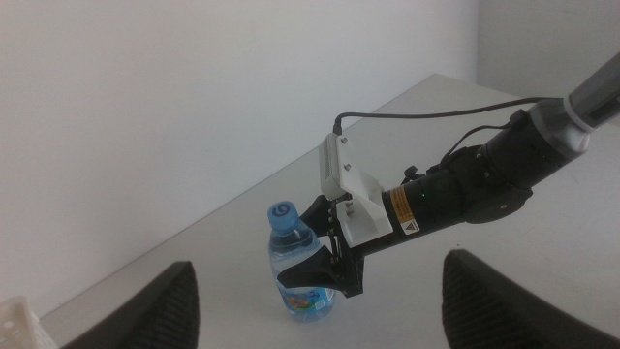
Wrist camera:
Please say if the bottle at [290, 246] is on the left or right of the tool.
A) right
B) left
B

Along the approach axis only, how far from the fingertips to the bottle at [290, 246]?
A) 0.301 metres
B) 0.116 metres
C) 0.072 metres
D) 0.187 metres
A

